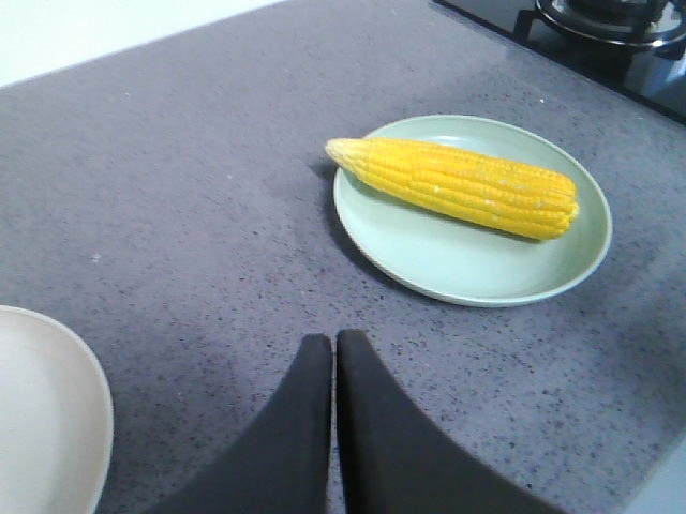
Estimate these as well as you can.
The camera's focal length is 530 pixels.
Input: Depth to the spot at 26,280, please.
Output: Roughly 36.4 cm
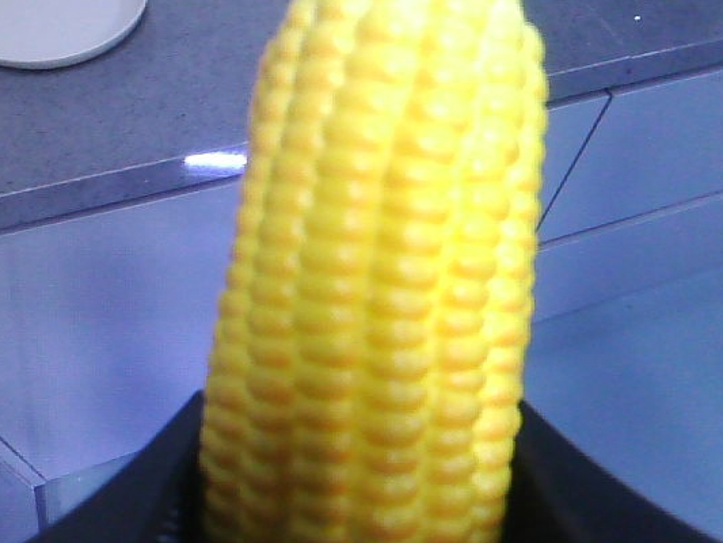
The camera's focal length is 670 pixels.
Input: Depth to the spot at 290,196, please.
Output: Roughly 8.7 cm
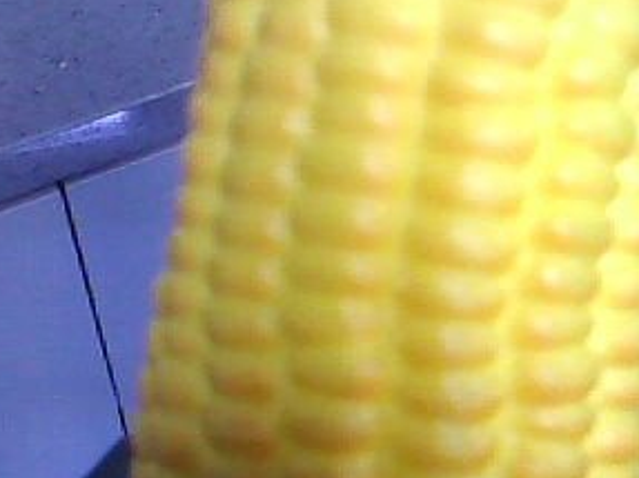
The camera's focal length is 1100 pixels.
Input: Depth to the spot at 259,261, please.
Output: Roughly 8.8 cm
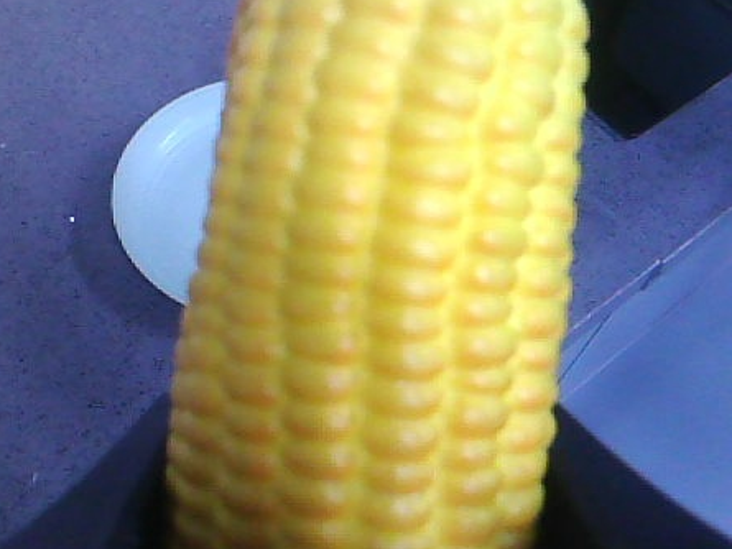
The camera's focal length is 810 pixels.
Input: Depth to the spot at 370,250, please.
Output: Roughly 8.2 cm
